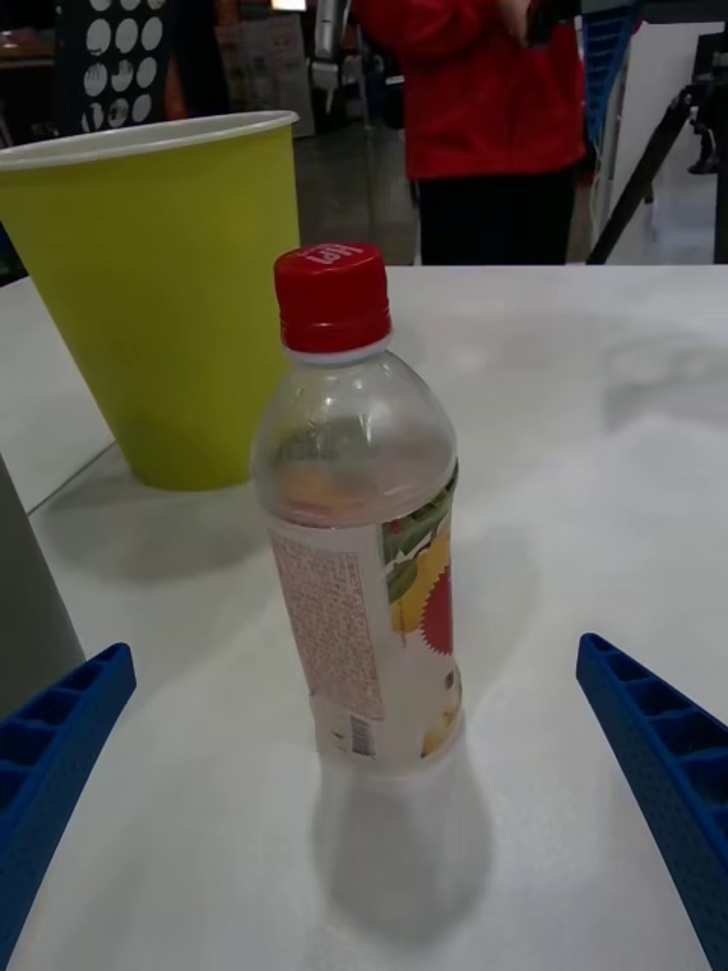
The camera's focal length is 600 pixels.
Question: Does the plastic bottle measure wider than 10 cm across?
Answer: Nope.

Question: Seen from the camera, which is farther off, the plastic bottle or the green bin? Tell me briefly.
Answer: The green bin, it's more distant.

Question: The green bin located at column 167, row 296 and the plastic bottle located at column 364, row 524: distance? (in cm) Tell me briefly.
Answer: It comes to 24.9 cm.

